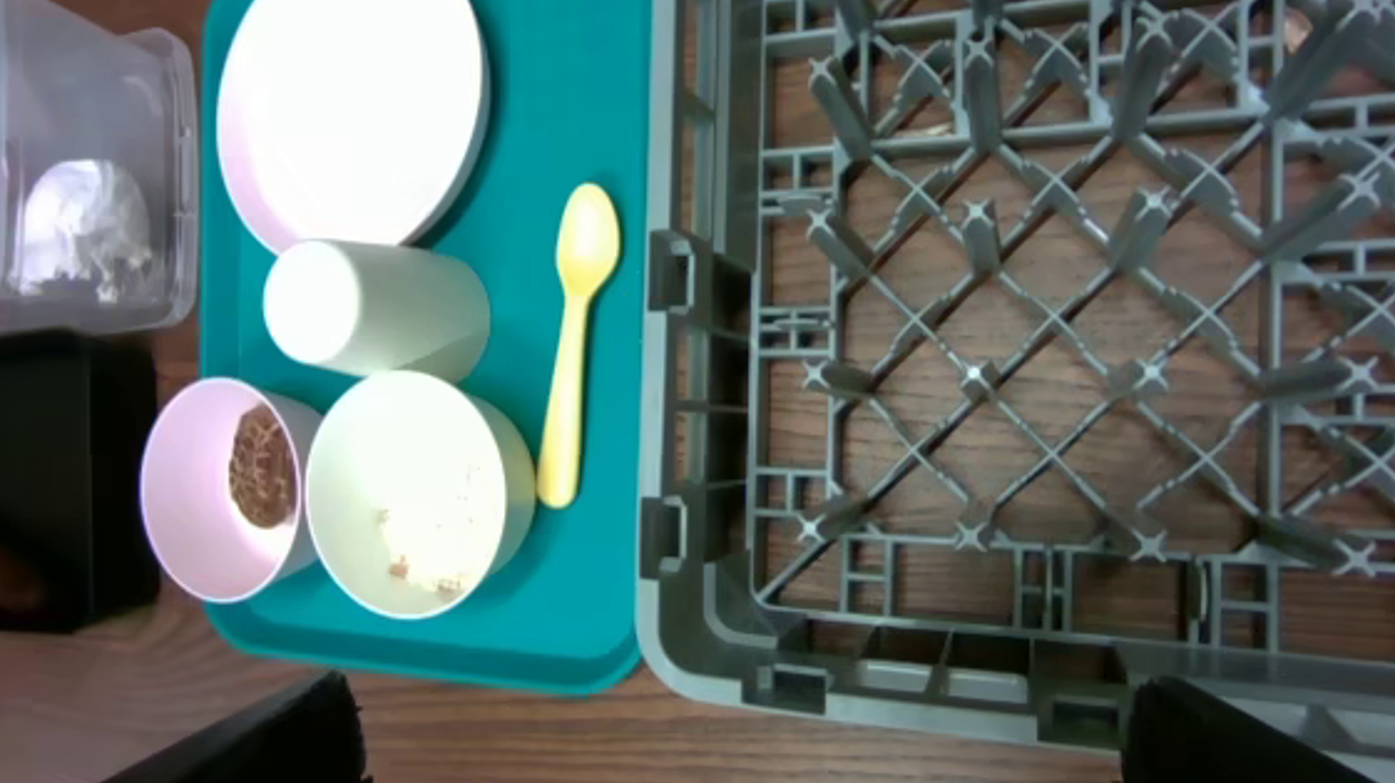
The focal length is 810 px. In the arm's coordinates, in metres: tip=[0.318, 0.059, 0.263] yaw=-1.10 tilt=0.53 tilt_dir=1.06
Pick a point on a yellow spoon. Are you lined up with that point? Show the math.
Yellow spoon: pixel (590, 229)
Spot straight below the gripper: (935, 509)
Offset right in the image ≈ -0.165 m
Offset up in the image ≈ 0.131 m
Image right, in the arm's axes = (cos(yaw), sin(yaw)) = (cos(-1.10), sin(-1.10)) = (0.454, -0.891)
Image up, in the arm's axes = (-sin(yaw), cos(yaw)) = (0.891, 0.454)
Move = offset right × image right + offset up × image up = -0.165 × (0.454, -0.891) + 0.131 × (0.891, 0.454) = (0.042, 0.206) m
Target = tip + move = (0.318, 0.059) + (0.042, 0.206) = (0.360, 0.265) m
Distance to move = √(0.042² + 0.206²) = 0.210 m
Lined up (within 0.02 m)? 0.210 ≥ 0.02, so no
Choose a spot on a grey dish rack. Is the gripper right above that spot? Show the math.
Grey dish rack: pixel (1015, 674)
Spot straight below the gripper: (935, 509)
Offset right in the image ≈ 0.033 m
Offset up in the image ≈ -0.052 m
Image right, in the arm's axes = (cos(yaw), sin(yaw)) = (cos(-1.10), sin(-1.10)) = (0.454, -0.891)
Image up, in the arm's axes = (-sin(yaw), cos(yaw)) = (0.891, 0.454)
Move = offset right × image right + offset up × image up = 0.033 × (0.454, -0.891) + (-0.052) × (0.891, 0.454) = (-0.031, -0.053) m
Target = tip + move = (0.318, 0.059) + (-0.031, -0.053) = (0.287, 0.006) m
Distance to move = √((-0.031)² + (-0.053)²) = 0.061 m
Lined up (within 0.02 m)? 0.061 ≥ 0.02, so no
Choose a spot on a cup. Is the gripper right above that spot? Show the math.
Cup: pixel (376, 309)
Spot straight below the gripper: (935, 509)
Offset right in the image ≈ -0.242 m
Offset up in the image ≈ 0.087 m
Image right, in the arm's axes = (cos(yaw), sin(yaw)) = (cos(-1.10), sin(-1.10)) = (0.454, -0.891)
Image up, in the arm's axes = (-sin(yaw), cos(yaw)) = (0.891, 0.454)
Move = offset right × image right + offset up × image up = -0.242 × (0.454, -0.891) + 0.087 × (0.891, 0.454) = (-0.032, 0.255) m
Target = tip + move = (0.318, 0.059) + (-0.032, 0.255) = (0.286, 0.314) m
Distance to move = √((-0.032)² + 0.255²) = 0.257 m
Lined up (within 0.02 m)? 0.257 ≥ 0.02, so no
